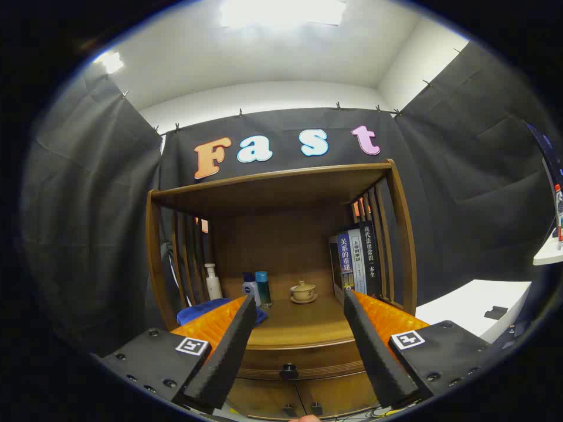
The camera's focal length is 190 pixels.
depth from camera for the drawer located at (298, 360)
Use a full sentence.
The z-distance from the camera to the drawer located at (298, 360) is 273 millimeters.
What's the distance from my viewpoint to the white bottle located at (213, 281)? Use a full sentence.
Measured from the camera, the white bottle located at (213, 281) is 574 millimeters away.
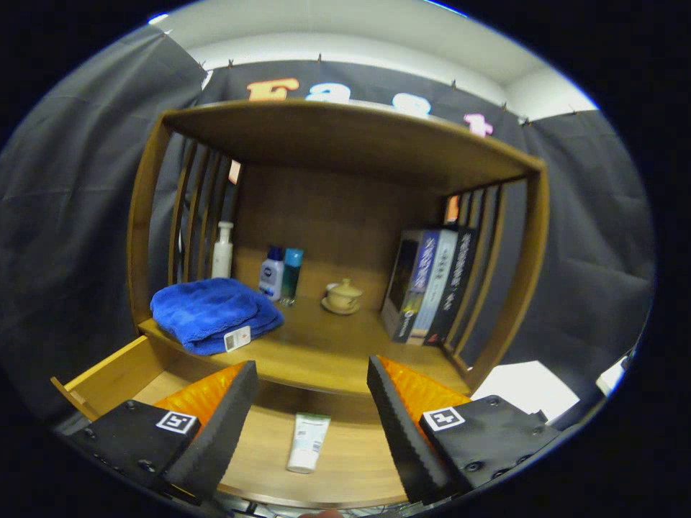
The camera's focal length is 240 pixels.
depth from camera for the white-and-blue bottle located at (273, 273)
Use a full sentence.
The z-distance from the camera to the white-and-blue bottle located at (273, 273) is 528 millimeters.
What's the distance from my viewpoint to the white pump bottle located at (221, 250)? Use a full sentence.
Measured from the camera, the white pump bottle located at (221, 250) is 487 millimeters away.
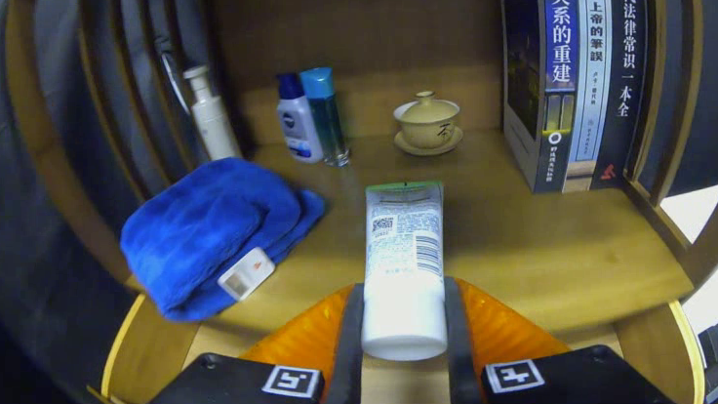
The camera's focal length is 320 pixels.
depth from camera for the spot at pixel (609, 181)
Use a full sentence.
The z-distance from the camera to the spot at pixel (609, 181) is 269 millimeters.
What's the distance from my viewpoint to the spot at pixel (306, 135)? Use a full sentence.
Measured from the camera, the spot at pixel (306, 135) is 418 millimeters away.
